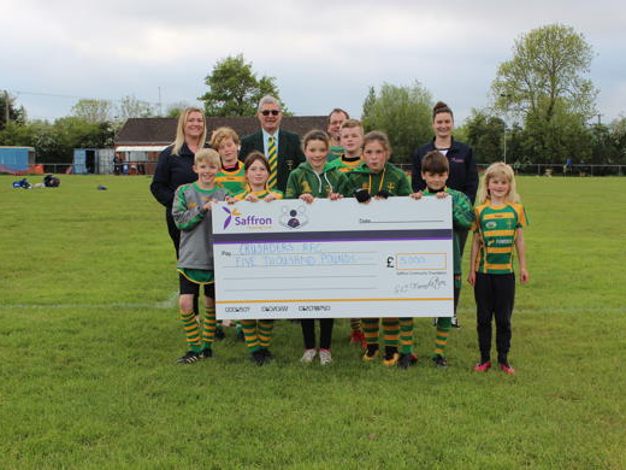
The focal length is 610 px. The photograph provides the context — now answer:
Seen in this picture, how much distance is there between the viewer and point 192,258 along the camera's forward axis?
508 centimetres

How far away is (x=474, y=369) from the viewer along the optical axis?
4872 millimetres

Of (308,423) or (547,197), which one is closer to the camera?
(308,423)

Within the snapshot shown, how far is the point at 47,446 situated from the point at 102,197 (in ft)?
72.3

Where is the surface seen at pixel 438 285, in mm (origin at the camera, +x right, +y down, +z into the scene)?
(995, 395, 4774)

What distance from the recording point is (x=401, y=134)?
70.1m

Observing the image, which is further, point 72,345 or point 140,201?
point 140,201

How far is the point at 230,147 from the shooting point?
18.6ft

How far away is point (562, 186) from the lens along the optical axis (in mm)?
35779

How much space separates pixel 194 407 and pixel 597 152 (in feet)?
211

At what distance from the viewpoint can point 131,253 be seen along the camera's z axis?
10.9m

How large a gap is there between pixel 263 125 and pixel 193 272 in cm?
181

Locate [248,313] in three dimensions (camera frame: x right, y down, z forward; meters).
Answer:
(-0.52, 0.63, 4.90)

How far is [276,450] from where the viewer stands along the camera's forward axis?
11.6 feet

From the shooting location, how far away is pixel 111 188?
1201 inches

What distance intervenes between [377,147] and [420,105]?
69.3m

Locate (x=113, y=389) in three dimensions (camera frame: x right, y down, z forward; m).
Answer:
(-1.46, 1.13, 4.48)

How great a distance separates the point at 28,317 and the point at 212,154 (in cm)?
305

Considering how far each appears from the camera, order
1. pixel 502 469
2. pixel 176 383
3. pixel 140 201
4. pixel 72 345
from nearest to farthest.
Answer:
1. pixel 502 469
2. pixel 176 383
3. pixel 72 345
4. pixel 140 201

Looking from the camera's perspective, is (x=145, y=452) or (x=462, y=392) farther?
(x=462, y=392)

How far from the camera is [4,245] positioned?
11.7m

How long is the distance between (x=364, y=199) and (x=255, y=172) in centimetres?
98

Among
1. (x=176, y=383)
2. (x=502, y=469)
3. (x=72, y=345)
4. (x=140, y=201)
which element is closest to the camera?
(x=502, y=469)
